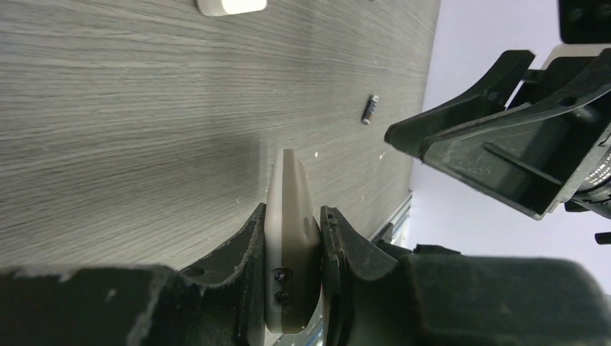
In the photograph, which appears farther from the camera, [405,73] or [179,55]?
[405,73]

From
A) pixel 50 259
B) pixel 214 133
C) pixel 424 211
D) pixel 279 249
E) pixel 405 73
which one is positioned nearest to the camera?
pixel 279 249

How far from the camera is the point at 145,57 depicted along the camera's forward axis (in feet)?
0.473

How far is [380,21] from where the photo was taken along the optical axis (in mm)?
387

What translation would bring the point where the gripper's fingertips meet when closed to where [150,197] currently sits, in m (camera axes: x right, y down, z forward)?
(-0.078, -0.006, 0.012)

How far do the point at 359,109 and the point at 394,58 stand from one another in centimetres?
13.8

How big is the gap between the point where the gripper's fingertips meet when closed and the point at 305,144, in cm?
14.9

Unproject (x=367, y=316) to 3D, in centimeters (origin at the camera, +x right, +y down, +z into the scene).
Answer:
(1.0, 2.4, 5.3)

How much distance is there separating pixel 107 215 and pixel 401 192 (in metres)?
0.663

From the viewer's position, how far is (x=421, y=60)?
2.078 feet

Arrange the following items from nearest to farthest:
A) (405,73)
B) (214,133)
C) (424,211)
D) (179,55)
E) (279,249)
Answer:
(279,249) < (179,55) < (214,133) < (405,73) < (424,211)

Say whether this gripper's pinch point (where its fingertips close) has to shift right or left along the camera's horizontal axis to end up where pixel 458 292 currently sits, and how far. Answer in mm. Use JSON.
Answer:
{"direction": "right", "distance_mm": 20}

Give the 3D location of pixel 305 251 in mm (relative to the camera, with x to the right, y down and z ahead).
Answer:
(0, 26, 105)

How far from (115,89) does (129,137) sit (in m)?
0.022

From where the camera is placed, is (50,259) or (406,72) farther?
(406,72)

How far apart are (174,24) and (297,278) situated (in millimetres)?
134

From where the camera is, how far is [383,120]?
0.485m

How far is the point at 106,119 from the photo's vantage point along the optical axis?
5.31 inches

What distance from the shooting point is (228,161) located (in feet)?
0.679

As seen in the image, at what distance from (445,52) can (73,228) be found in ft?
2.605

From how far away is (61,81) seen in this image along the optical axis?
0.118 metres

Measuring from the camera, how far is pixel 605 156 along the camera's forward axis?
189mm

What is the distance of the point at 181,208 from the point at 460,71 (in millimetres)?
733

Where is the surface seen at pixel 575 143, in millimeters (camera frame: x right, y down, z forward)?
(152, -17, 173)

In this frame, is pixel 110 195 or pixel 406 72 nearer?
pixel 110 195

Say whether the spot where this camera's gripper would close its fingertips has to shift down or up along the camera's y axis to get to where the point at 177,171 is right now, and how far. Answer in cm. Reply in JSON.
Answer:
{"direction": "up", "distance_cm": 1.9}

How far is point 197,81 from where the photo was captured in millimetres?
172
